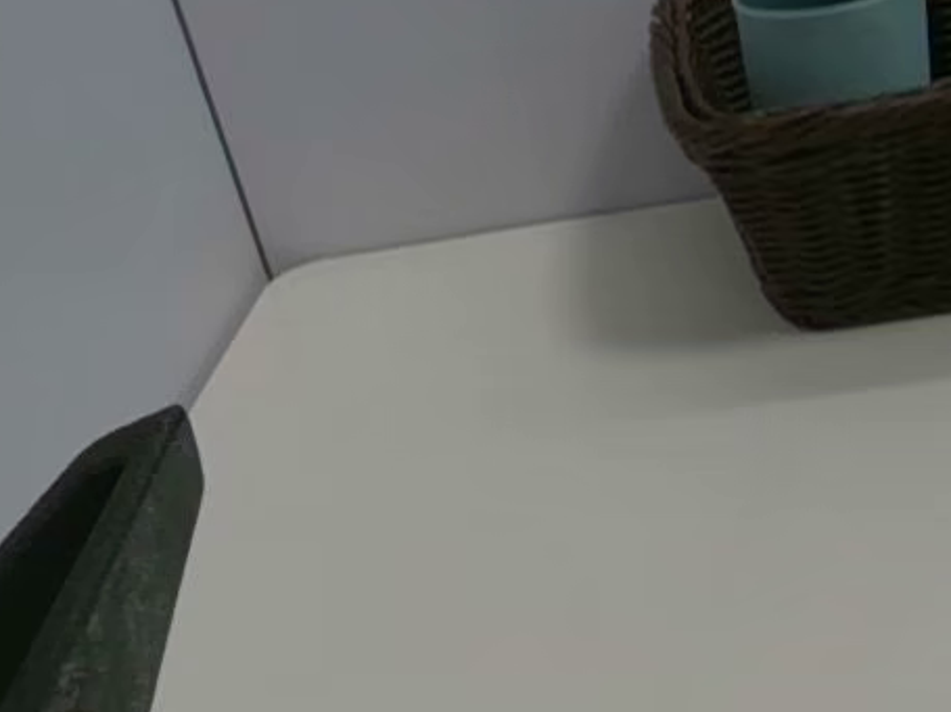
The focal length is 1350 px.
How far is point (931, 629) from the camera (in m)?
0.38
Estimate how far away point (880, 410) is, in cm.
47.5
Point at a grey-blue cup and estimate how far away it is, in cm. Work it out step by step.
Pixel: (799, 44)
Edges: (741, 41), (927, 18)
Size in the image = √((927 - 741)² + (41 - 18)²) = 187 px
Physical size ≈ 6.7 cm
Distance = focal length · physical size / size in the image = 1350 · 6.7 / 187 = 48.4 cm
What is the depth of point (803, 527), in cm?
42.8
